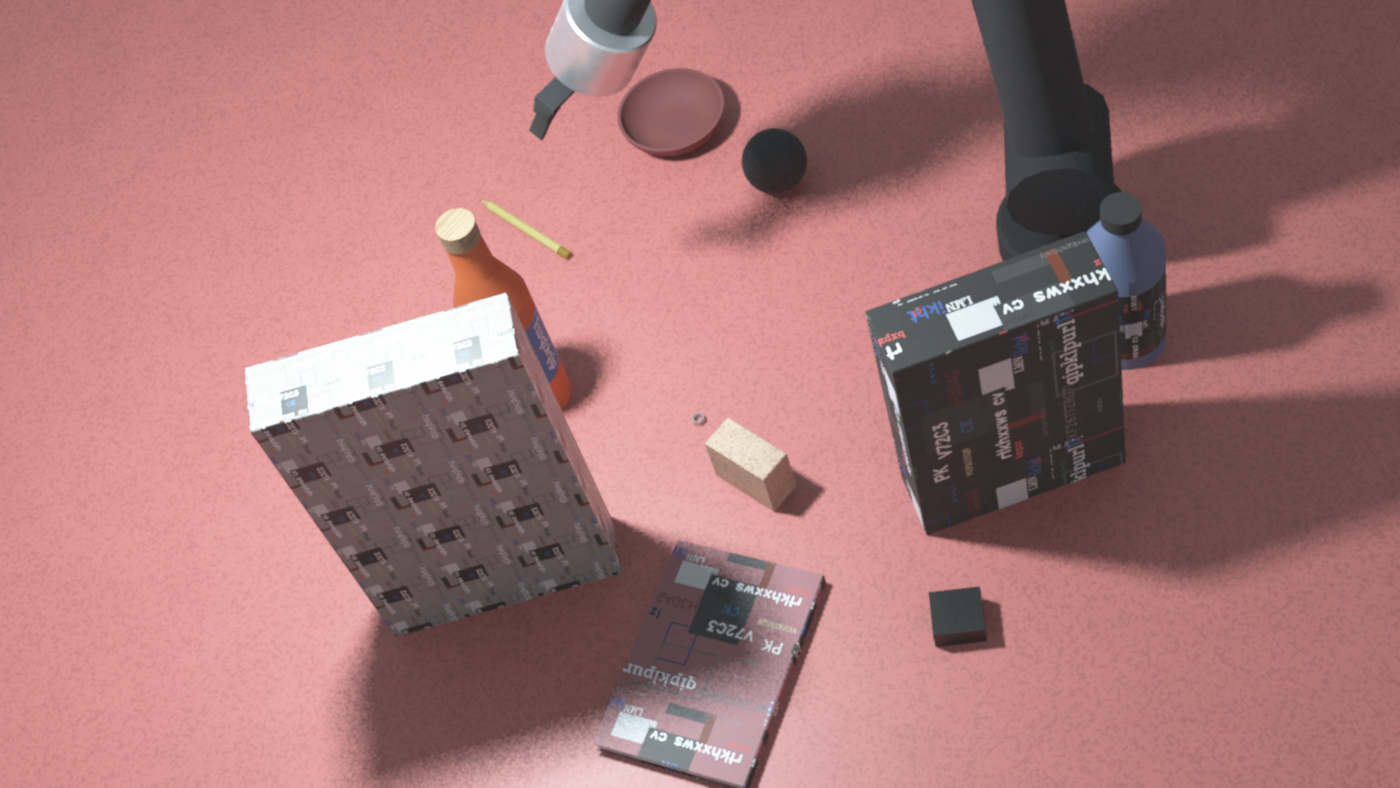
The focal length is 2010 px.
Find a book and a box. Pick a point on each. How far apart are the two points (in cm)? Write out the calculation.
Book: pixel (711, 665), depth ≈ 149.7 cm
Box: pixel (751, 464), depth ≈ 154.3 cm
Difference across the image ≈ 15.1 cm
Depth difference = 154.3 − 149.7 = 4.6 cm
Distance = √(difference across the image² + depth difference²) = √(15.1² + 4.6²) = 15.8 cm
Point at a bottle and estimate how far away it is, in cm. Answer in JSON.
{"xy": [1134, 276], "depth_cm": 148.5}
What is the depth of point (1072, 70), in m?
1.47
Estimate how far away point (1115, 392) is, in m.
1.45
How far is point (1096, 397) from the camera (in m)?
1.45
